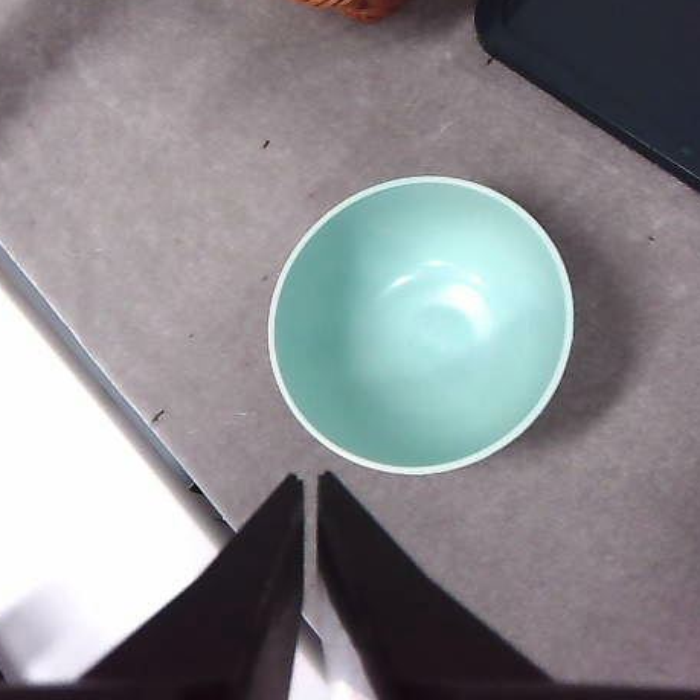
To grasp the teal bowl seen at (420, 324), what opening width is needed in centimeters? 11.8 cm
